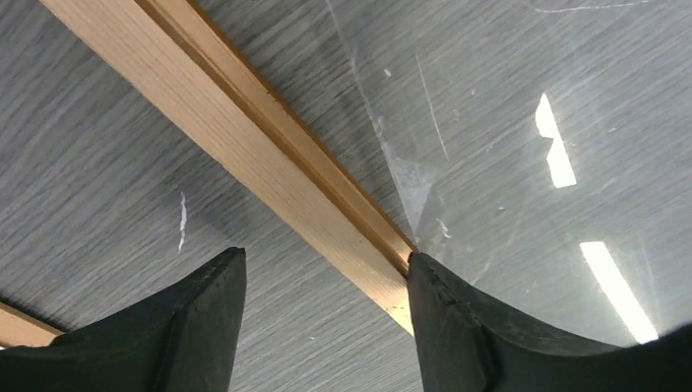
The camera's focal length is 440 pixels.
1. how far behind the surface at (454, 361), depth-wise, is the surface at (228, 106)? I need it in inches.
0.8 in
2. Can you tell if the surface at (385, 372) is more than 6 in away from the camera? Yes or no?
yes
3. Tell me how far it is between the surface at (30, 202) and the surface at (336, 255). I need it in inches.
3.9 in
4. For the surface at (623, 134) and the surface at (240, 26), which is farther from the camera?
the surface at (623, 134)
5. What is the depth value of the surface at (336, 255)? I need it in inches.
6.0 in
